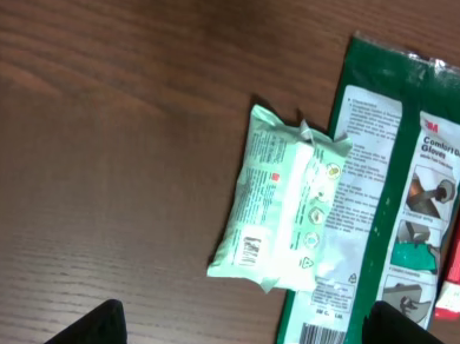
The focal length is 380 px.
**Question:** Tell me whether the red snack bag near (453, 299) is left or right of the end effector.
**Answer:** right

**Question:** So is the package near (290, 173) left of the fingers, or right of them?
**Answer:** right

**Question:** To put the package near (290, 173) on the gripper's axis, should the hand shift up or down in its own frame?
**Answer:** down

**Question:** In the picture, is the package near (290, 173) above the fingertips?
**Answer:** yes

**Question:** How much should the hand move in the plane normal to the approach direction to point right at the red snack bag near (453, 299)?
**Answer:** 18.9 centimetres right, 16.8 centimetres down

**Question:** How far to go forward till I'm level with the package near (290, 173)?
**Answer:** roughly 18.4 centimetres

